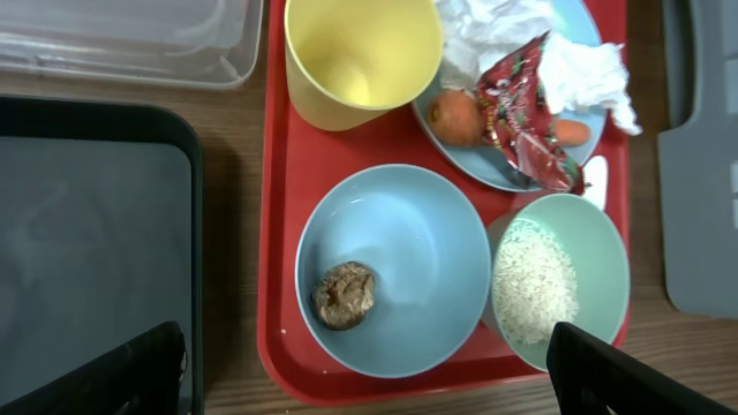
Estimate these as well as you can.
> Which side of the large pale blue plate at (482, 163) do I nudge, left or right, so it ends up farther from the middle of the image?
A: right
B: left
B
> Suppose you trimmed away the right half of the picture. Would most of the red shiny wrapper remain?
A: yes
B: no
B
